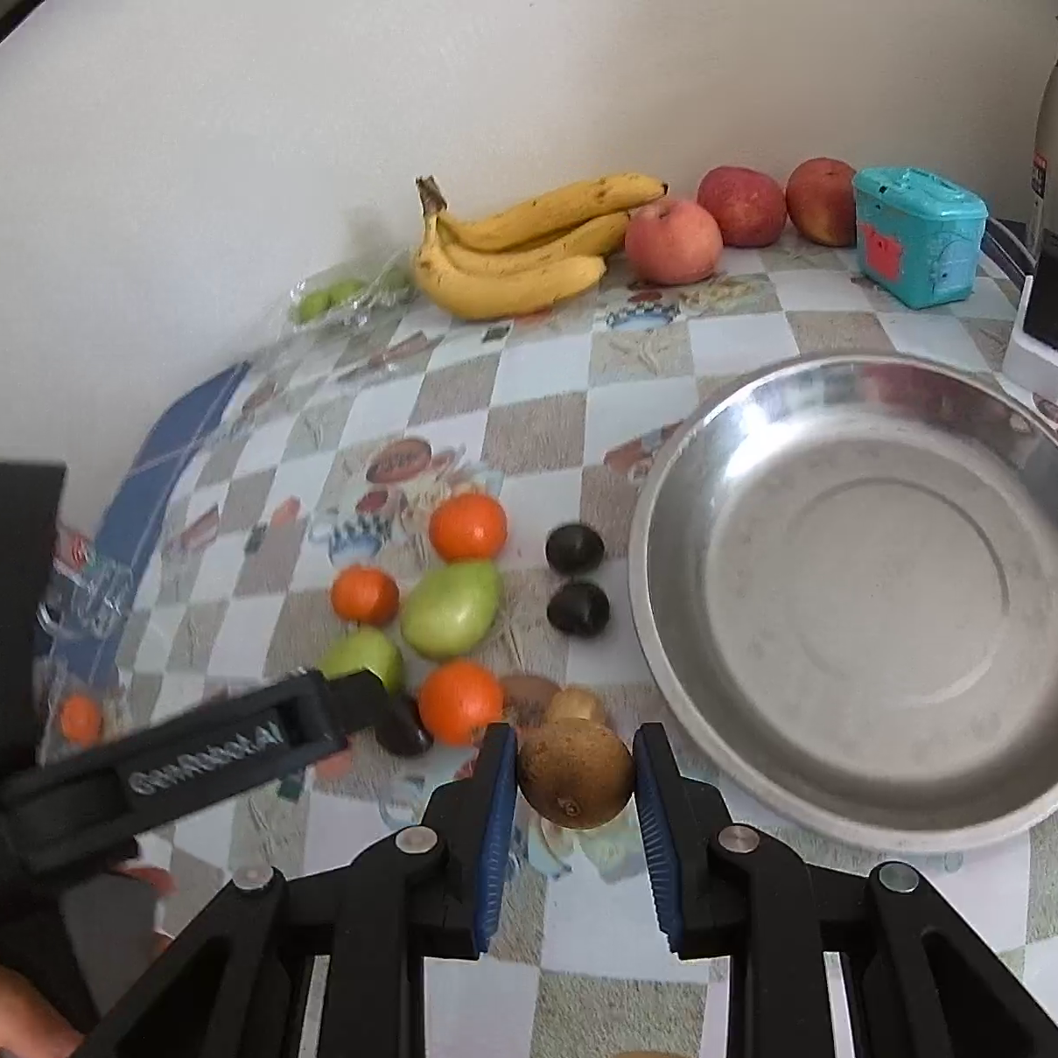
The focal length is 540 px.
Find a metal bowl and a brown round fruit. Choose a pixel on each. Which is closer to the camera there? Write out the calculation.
Metal bowl: pixel (885, 594), depth ≈ 20.6 cm
Brown round fruit: pixel (573, 764), depth ≈ 10.8 cm
Compare the depths: 10.8 < 20.6
Closer to the camera: brown round fruit
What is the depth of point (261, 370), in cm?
52.8
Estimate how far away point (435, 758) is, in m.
0.236
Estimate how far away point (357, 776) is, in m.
0.243
